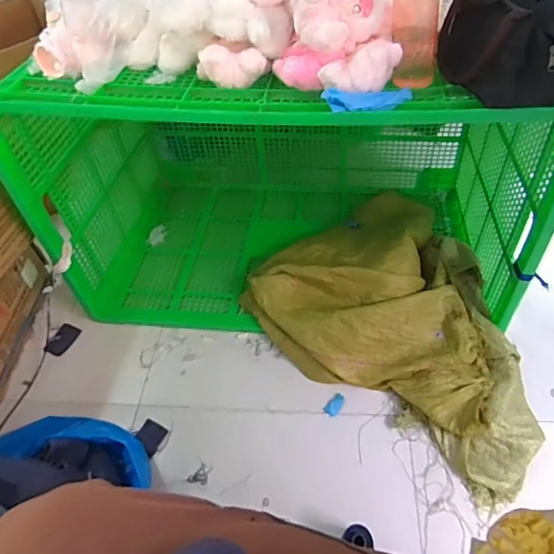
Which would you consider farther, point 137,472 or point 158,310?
point 158,310

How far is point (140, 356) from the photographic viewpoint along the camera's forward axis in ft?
4.01

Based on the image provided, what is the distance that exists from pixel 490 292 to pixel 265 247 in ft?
2.08

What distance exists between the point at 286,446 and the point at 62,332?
2.215 ft

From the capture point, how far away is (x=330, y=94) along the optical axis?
66.2cm

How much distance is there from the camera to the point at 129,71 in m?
0.82

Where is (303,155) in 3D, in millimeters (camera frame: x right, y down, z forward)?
(88, -398, 1424)

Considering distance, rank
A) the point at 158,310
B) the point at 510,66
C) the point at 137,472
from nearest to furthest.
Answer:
1. the point at 510,66
2. the point at 137,472
3. the point at 158,310

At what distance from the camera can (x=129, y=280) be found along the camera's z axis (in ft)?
4.37

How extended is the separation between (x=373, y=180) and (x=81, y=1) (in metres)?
1.02

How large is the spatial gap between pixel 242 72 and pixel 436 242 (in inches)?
28.79

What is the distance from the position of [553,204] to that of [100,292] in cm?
108.6

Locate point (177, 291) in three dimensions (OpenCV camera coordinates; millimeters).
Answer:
(-273, 26, 1308)

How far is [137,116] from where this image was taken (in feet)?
2.46

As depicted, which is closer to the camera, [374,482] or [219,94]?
[219,94]

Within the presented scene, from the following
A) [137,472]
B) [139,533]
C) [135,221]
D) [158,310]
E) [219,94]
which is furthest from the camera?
[135,221]

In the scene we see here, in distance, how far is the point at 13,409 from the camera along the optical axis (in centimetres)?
118.0

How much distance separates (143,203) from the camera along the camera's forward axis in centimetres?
144.8

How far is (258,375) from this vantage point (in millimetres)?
1180

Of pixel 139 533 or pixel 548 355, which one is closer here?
pixel 139 533

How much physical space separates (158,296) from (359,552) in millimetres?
917

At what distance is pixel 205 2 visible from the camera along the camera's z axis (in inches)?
27.53

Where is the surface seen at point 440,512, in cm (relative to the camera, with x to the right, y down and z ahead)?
(31.7, 43.6, 96.4)
